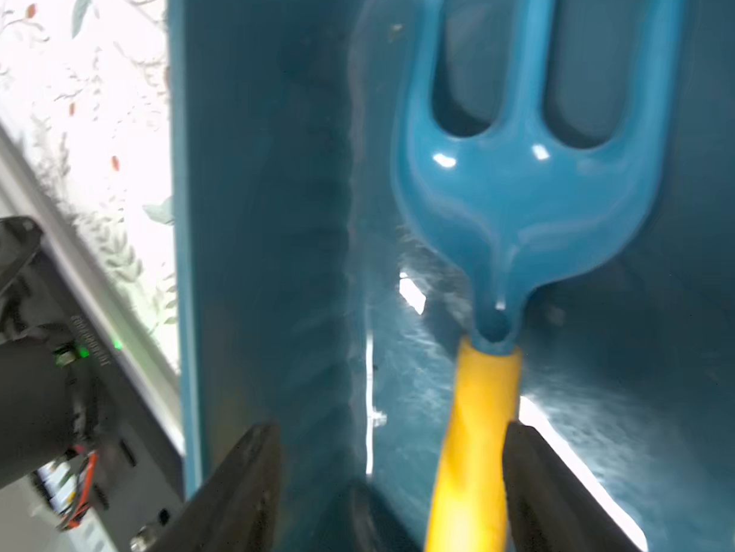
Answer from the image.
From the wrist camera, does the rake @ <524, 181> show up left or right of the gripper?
For the rake @ <524, 181>, it's right.
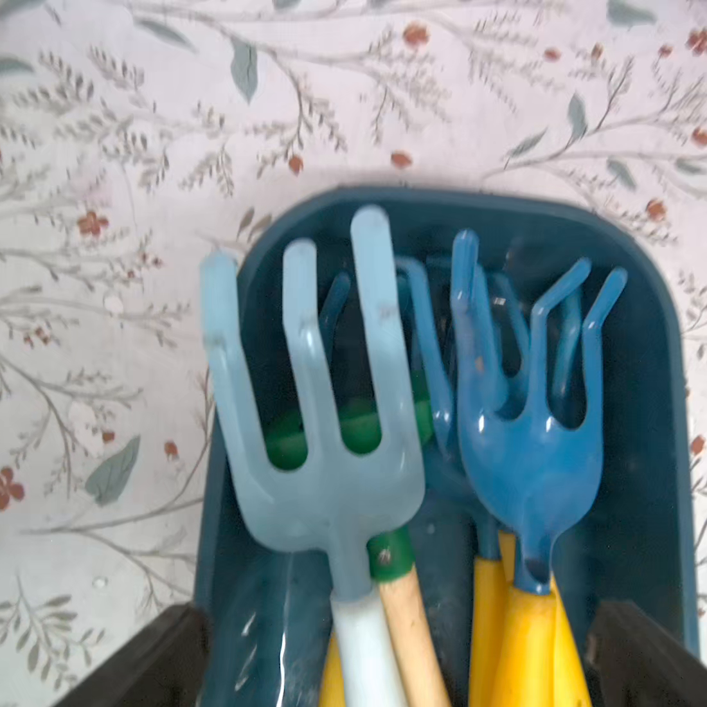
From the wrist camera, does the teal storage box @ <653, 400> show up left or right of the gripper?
For the teal storage box @ <653, 400>, it's right.
